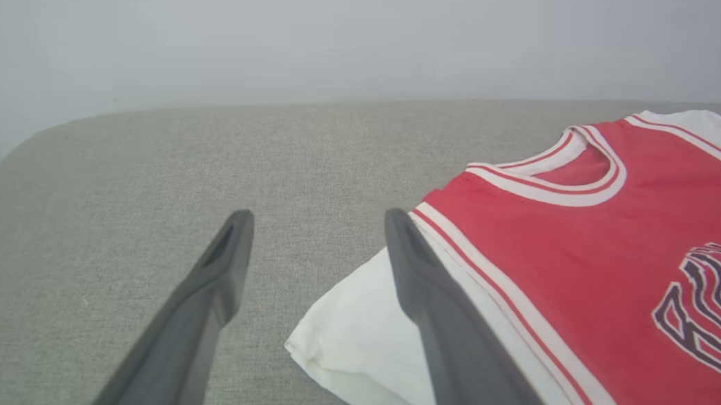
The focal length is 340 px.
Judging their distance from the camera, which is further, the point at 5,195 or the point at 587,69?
the point at 587,69

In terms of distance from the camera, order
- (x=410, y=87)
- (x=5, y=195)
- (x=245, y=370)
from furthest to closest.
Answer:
1. (x=410, y=87)
2. (x=5, y=195)
3. (x=245, y=370)

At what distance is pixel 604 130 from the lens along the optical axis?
0.341 meters

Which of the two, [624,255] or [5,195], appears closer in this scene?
[624,255]

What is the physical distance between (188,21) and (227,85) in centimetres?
10.4

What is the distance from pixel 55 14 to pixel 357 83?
44.5 centimetres

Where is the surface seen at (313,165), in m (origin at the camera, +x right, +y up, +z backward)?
(-0.042, 0.032, -0.296)

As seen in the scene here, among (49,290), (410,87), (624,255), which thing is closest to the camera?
(49,290)

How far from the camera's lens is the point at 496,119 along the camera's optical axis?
1.236ft

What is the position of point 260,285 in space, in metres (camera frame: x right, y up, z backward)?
(-0.063, -0.052, -0.209)

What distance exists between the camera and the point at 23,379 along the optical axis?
0.535ft

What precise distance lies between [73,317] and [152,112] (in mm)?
267

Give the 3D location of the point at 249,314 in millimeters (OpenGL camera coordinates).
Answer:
(-66, -66, -196)

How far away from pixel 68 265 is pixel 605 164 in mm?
428

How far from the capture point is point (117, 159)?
30.0 cm

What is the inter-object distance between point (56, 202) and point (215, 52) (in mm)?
322

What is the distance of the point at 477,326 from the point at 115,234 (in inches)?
10.24

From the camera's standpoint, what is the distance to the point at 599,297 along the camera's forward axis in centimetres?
21.1

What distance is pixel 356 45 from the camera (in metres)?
0.503

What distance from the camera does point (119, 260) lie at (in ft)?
0.711

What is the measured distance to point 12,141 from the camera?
0.543m

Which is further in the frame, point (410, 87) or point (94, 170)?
point (410, 87)

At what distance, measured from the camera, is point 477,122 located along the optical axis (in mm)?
370
